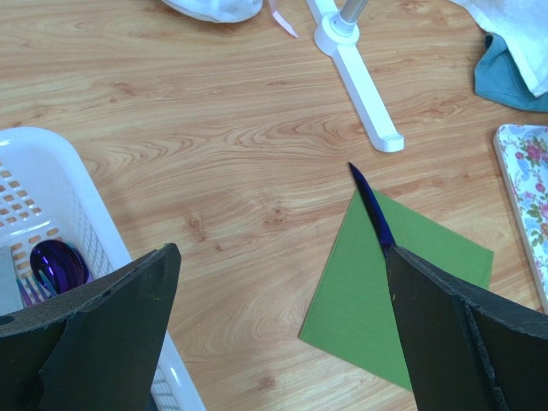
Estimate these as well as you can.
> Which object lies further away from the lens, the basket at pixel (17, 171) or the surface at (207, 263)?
the surface at (207, 263)
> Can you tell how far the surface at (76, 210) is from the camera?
0.301 m
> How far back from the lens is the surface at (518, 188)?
0.511 m
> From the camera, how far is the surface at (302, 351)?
0.377 m
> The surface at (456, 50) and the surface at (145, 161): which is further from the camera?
the surface at (456, 50)
